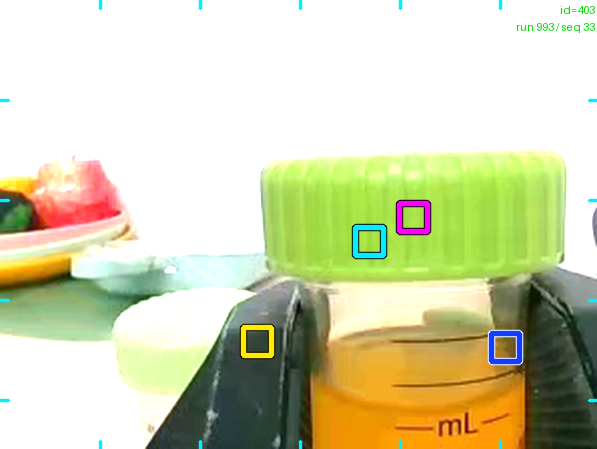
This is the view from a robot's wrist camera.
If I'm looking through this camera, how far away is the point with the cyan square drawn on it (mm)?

Roughly 80mm from the viewpoint.

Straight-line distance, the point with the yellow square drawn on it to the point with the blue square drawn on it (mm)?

That's roughly 28mm.

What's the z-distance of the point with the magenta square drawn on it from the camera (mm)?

Roughly 78mm from the viewpoint.

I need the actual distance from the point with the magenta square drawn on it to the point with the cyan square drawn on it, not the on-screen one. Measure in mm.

Roughly 5mm in a straight line.

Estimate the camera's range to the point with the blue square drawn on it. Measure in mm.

Close to 87mm.

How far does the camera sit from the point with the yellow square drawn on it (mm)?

It's about 79mm away.

